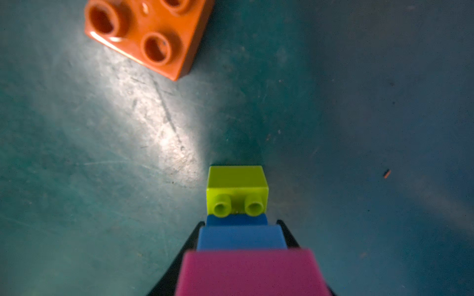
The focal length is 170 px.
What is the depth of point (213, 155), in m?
0.097
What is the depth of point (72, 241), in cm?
11.5
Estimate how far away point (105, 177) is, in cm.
9.8
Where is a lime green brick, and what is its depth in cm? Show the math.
Pixel: (237, 186)
Endpoints: (206, 191), (268, 191)
Size in pixels = 268 - 206 = 62 px
Physical size ≈ 3.1 cm
Depth = focal length × physical size / size in pixels = 170 × 3.1 / 62 = 8.5 cm
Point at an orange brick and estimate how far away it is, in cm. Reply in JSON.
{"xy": [153, 31], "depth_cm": 5.8}
